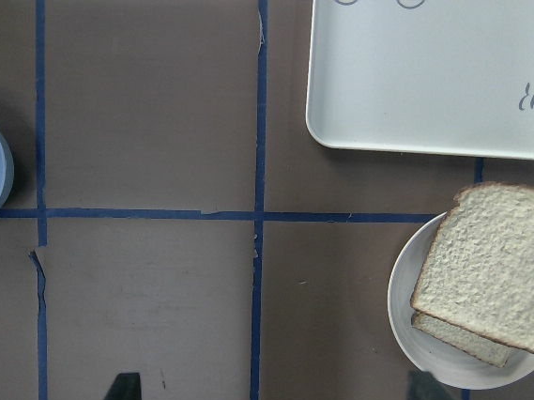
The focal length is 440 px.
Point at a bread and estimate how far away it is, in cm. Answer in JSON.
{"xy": [474, 285], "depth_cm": 43.8}
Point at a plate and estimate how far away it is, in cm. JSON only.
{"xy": [455, 368], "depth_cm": 47.8}
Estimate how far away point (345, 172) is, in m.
0.479
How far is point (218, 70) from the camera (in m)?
0.473
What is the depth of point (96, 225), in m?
0.484
